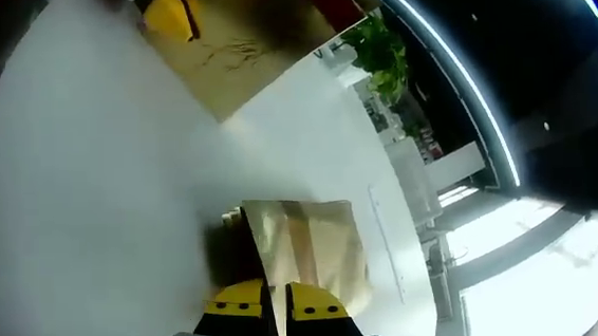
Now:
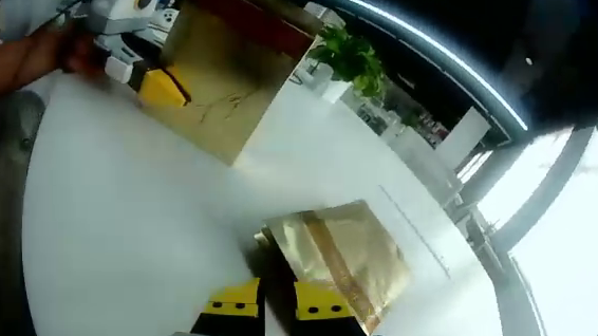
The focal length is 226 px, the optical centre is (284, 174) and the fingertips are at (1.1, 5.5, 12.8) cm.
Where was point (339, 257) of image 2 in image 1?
[312, 260]
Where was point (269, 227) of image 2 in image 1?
[245, 210]
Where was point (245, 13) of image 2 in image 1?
out of view
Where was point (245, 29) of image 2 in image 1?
out of view
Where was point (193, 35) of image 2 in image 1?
out of view
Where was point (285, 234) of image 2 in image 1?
[263, 222]
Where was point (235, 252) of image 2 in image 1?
[193, 225]
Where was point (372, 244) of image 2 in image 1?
[346, 254]
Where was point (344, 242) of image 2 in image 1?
[321, 246]
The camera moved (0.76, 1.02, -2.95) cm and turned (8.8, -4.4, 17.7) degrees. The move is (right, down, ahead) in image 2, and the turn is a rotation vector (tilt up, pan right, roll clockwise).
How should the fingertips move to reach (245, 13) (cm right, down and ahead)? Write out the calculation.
Same point in image 1: out of view, so can't triangulate
Estimated depth: about 14.8 cm
Right of the camera: about -3.2 cm
Down from the camera: about -13.2 cm
Offset = (right, down, depth) - fingertips = (-3.2, -13.2, 14.8) - (1.1, 5.5, 12.8) = (-4.3, -18.7, 2.0) cm
If I closed now, would that point be between the fingertips? no
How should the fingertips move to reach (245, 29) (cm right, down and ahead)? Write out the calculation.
Same point in image 1: out of view, so can't triangulate
Estimated depth: about 15.6 cm
Right of the camera: about -3.2 cm
Down from the camera: about -12.0 cm
Offset = (right, down, depth) - fingertips = (-3.2, -12.0, 15.6) - (1.1, 5.5, 12.8) = (-4.3, -17.5, 2.8) cm
If I closed now, would that point be between the fingertips? no
